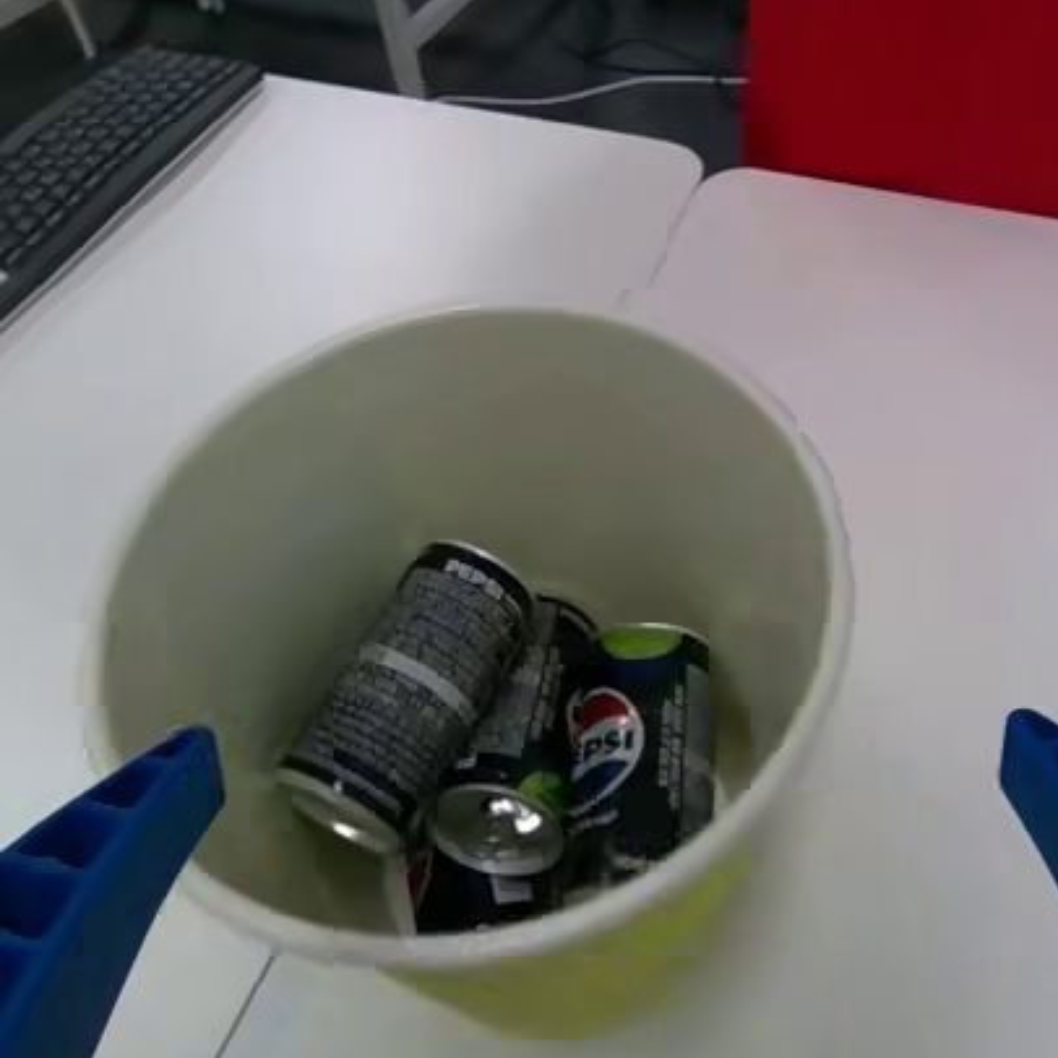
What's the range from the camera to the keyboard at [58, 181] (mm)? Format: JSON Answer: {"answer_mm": 774}
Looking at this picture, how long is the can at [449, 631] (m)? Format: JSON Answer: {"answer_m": 0.110}
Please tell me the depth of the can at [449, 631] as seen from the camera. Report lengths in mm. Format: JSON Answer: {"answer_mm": 369}
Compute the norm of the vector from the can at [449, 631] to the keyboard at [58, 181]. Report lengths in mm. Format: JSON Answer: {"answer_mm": 612}
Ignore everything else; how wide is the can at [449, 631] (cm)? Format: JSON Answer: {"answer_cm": 4.8}
